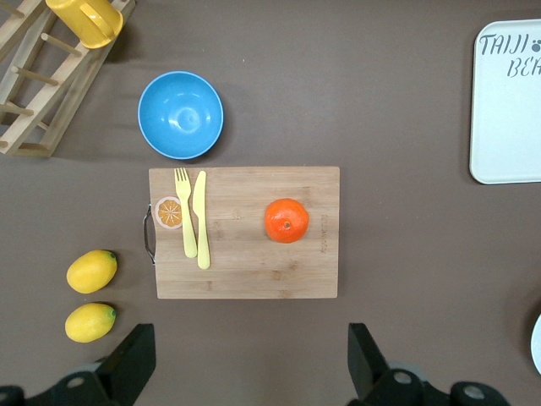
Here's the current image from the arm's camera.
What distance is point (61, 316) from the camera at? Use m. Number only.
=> 0.612
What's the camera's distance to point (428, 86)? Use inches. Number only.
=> 21.7
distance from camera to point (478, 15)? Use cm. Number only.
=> 53.4
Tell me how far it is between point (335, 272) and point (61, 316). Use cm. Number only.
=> 51.9
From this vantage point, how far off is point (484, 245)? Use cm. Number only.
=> 59.0
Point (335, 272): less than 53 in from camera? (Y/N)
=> Y
